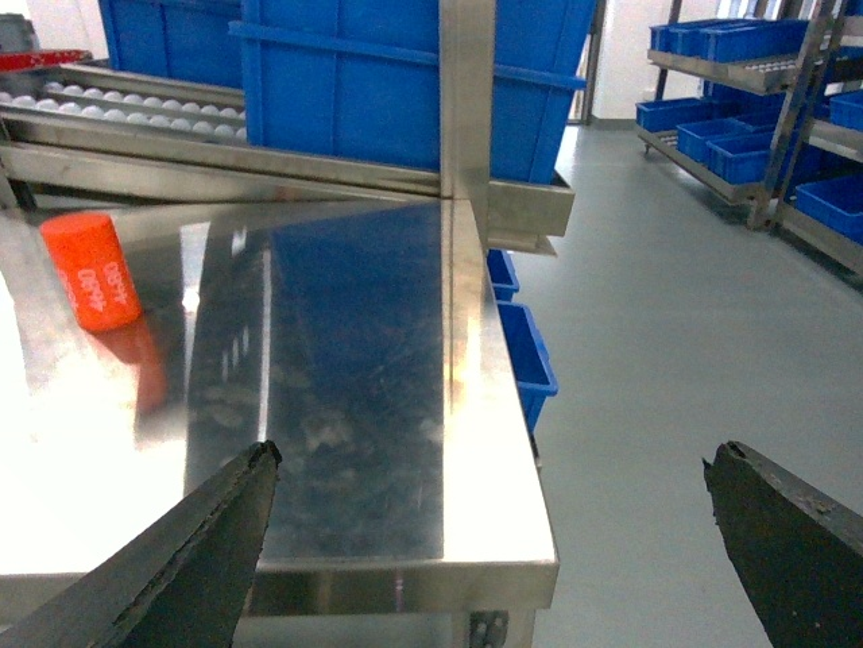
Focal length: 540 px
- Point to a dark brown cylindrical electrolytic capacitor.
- This image doesn't seem to have a dark brown cylindrical electrolytic capacitor in it.
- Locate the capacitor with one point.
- (93,270)
